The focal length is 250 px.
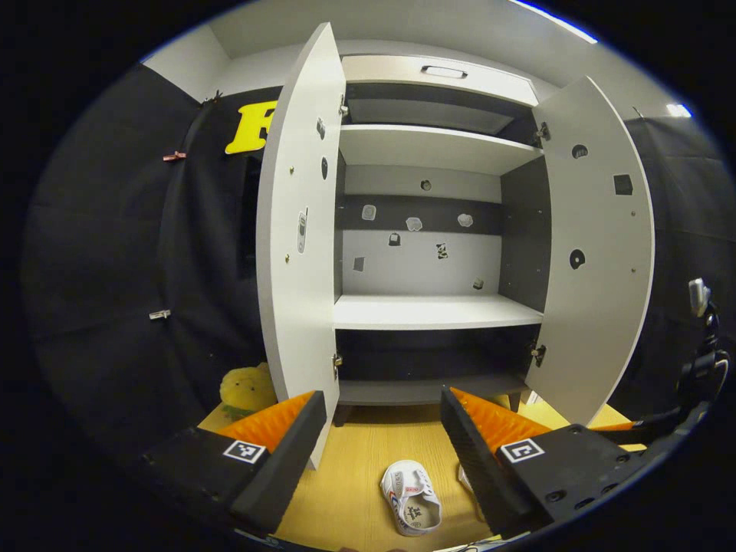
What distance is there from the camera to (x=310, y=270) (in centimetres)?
31.4

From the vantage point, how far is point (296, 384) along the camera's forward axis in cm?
23.6

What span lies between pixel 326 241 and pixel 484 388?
50.0cm

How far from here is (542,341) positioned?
16.81 inches

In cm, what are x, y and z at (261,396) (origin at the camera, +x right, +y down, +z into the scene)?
(-27.1, 33.7, 49.9)

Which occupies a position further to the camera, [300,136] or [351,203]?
[351,203]

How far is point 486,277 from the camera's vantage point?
2.372 ft

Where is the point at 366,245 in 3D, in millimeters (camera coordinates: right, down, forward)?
(-6, -104, 736)

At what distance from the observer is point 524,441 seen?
60 mm

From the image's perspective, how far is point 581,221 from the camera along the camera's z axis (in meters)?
0.315

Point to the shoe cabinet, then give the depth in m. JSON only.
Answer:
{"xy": [430, 230], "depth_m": 0.720}

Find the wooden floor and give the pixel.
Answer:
(352, 474)

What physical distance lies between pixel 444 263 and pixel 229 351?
2.889 ft

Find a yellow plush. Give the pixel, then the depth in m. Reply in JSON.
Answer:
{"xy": [246, 386], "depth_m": 0.495}

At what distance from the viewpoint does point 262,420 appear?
99 mm

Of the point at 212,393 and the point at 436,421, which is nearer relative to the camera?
the point at 436,421

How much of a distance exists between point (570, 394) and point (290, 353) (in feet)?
1.622

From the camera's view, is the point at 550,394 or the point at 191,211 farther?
the point at 191,211

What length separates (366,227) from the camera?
28.72 inches

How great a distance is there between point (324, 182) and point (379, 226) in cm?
38.3
